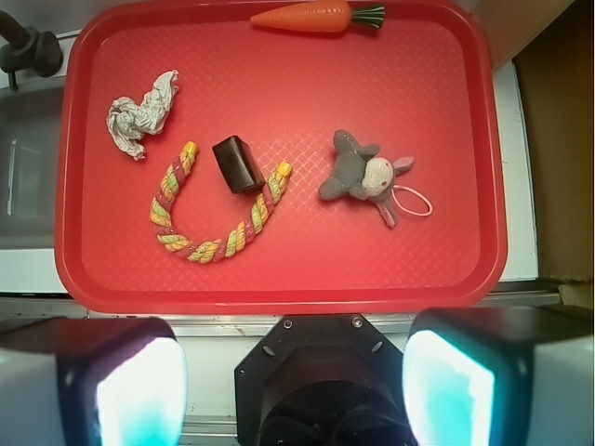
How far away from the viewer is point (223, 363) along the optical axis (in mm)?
284

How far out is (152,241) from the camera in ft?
0.96

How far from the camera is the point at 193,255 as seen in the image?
28.3cm

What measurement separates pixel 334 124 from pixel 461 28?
6.53 inches

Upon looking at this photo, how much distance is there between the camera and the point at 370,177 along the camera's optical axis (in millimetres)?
257

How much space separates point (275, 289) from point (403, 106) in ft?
0.70

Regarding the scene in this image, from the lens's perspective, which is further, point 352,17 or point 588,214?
point 352,17

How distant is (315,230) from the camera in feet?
0.94

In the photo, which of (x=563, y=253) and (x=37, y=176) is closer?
(x=563, y=253)

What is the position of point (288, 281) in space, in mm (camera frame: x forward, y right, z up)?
(285, 5, -50)

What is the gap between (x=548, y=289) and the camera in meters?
0.29

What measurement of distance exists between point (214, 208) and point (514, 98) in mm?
335

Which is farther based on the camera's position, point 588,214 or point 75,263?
point 75,263

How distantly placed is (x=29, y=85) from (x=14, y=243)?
0.591 ft

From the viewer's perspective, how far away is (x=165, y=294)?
28.6 cm

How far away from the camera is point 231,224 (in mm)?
290

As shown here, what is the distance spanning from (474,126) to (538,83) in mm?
88

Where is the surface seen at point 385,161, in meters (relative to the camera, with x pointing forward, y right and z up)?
(0.256, 0.086, 0.056)

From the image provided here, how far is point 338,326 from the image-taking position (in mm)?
270

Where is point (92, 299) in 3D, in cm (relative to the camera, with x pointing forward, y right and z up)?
(27.9, -17.9, -6.8)

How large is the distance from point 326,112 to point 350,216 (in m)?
0.10
